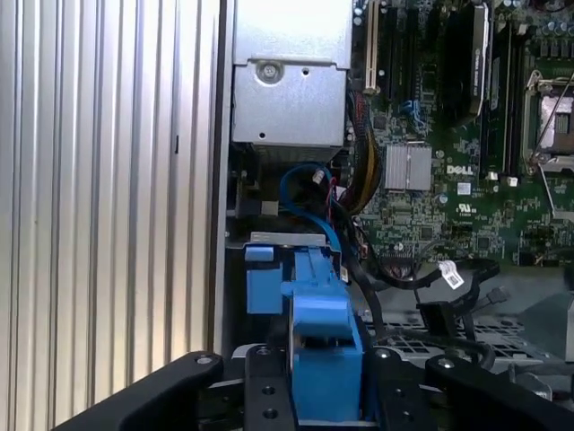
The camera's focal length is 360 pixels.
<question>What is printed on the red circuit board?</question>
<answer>The board is green; it says DELL.</answer>
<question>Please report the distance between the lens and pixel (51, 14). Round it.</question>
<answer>35 cm</answer>
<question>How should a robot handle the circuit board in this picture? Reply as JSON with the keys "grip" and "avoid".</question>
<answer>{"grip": "hold it gently by its edges once its cables and fasteners are released", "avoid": "touching the chips and connectors, or pulling on the cables"}</answer>
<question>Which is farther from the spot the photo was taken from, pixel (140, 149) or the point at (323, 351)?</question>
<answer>Pixel (140, 149)</answer>
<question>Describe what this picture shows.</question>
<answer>A gripper's view from above of an open computer with a green circuit board, a silver metal box, bundled cables and blue plastic parts, beside a ridged metallic surface.</answer>
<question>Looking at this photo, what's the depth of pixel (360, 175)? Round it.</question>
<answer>27 cm</answer>
